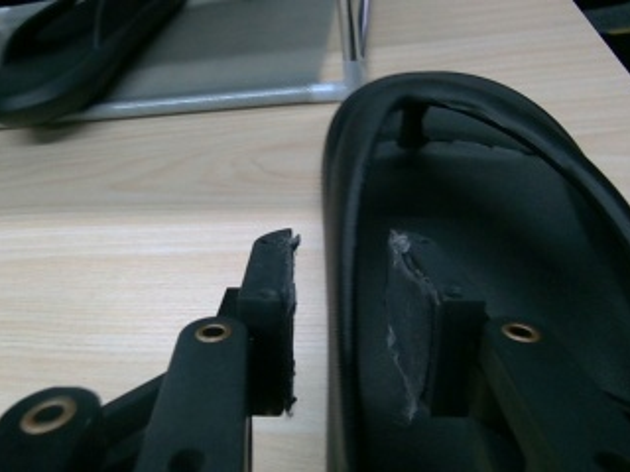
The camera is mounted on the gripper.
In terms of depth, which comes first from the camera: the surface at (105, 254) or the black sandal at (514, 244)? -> the black sandal at (514, 244)
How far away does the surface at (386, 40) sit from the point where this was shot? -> around 31.7 cm
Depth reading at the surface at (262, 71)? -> around 30.4 cm
